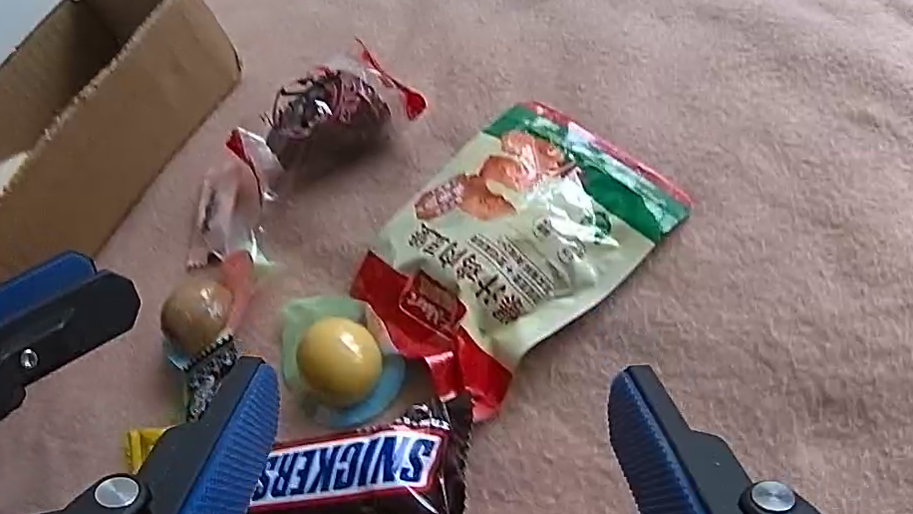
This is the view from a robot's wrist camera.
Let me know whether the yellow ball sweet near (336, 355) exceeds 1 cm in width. yes
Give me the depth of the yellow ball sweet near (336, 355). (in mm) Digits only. 174
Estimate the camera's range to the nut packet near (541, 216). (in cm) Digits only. 18.4
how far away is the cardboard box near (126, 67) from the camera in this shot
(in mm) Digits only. 246
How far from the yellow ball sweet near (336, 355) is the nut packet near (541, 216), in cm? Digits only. 7.4
